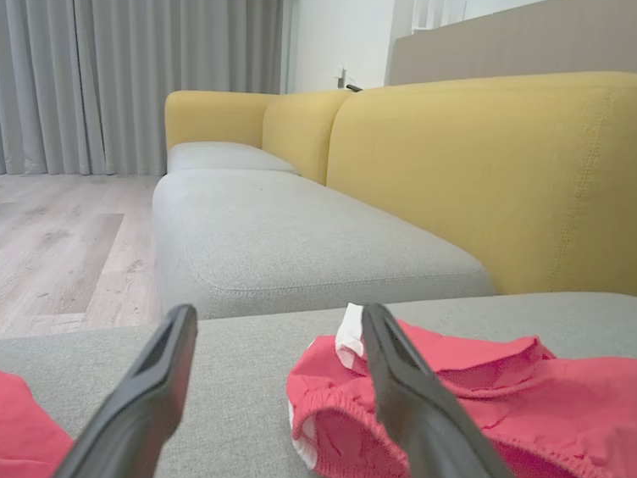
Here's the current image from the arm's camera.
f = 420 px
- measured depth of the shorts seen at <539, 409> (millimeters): 271
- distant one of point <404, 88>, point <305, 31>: point <305, 31>
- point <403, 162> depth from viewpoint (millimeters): 1164
